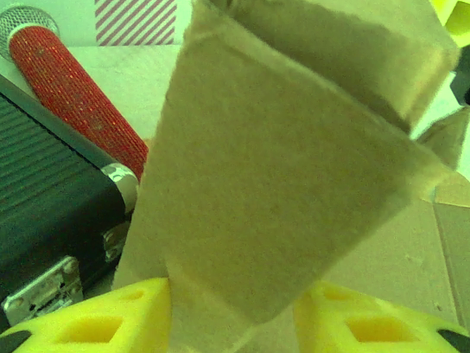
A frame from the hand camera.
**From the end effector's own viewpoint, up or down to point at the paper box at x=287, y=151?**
Up.

